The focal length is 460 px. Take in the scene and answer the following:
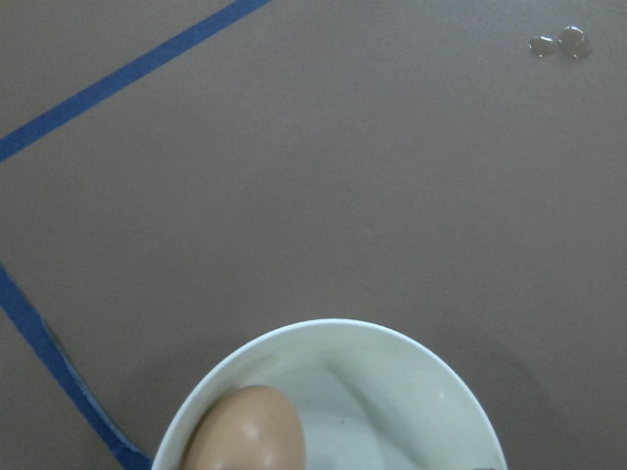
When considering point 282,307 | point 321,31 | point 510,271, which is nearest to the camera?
point 282,307

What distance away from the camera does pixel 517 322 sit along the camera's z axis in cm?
22.2

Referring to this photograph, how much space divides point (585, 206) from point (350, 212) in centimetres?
13.1

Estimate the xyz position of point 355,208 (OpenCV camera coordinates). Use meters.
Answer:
(0.020, -0.015, 0.225)

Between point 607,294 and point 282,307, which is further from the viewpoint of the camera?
point 607,294

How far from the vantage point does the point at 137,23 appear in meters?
0.233

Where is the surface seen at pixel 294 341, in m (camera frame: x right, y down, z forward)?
(-0.008, 0.040, 0.175)

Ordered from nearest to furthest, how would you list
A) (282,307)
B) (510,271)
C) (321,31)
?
1. (282,307)
2. (510,271)
3. (321,31)

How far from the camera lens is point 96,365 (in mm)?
188

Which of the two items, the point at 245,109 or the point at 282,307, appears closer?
the point at 282,307

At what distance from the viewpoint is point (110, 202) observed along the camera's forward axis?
0.678ft

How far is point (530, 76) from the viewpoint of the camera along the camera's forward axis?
0.265 metres

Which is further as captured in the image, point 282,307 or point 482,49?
point 482,49

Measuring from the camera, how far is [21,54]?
0.718ft

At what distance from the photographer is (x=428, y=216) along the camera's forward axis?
9.05 inches

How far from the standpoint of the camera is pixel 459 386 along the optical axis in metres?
0.165

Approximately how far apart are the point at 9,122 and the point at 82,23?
0.206 feet

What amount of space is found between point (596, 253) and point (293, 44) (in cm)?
19.5

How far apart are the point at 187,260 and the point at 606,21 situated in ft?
0.972

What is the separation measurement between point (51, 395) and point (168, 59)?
164 mm

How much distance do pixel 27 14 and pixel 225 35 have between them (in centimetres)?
9.7

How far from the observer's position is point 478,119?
0.251 metres

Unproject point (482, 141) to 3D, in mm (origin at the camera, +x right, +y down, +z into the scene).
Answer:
(91, -52, 247)
